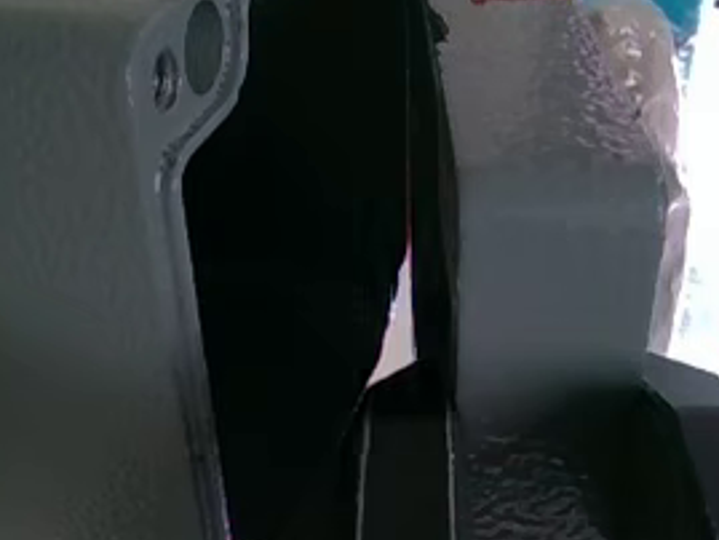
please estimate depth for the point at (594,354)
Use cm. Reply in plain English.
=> The point at (594,354) lies at roughly 8.4 centimeters from the camera.
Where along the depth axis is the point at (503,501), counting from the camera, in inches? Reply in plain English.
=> The point at (503,501) appears at a camera distance of 3.6 inches.
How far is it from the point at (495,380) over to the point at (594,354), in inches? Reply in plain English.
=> The Euclidean distance from the point at (495,380) to the point at (594,354) measures 0.3 inches.
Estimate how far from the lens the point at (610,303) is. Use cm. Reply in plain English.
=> From where the picture was taken, the point at (610,303) is about 8.1 centimeters away.
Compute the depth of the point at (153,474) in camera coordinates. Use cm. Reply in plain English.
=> The distance from the camera to the point at (153,474) is 9.3 centimeters.
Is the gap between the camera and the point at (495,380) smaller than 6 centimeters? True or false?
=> False
